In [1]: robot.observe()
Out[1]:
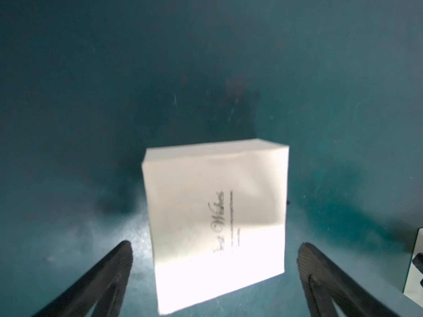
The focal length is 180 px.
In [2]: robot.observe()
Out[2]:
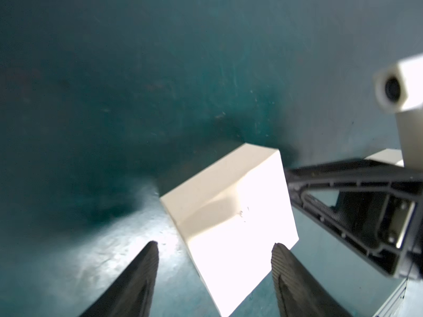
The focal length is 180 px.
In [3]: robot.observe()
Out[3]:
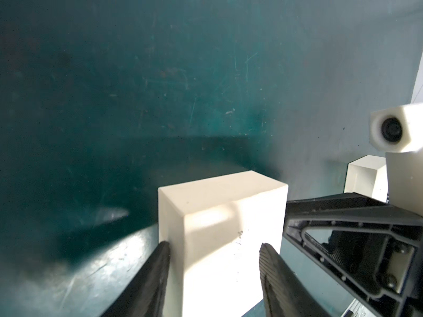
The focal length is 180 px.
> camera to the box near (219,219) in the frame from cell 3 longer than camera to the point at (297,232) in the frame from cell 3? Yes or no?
no
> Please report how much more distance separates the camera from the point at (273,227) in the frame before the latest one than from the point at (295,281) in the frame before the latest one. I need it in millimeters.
50 mm
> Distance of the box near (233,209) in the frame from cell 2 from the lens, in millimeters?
105 mm
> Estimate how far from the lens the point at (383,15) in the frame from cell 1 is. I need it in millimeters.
145 mm
